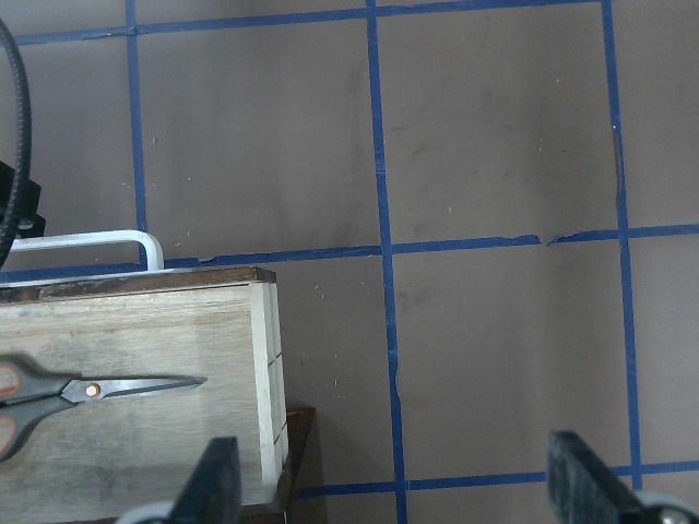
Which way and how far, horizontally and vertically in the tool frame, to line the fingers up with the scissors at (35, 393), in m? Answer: It's 0.216 meters to the left and 0.043 meters down.
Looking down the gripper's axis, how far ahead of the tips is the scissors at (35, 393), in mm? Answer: 158 millimeters ahead.
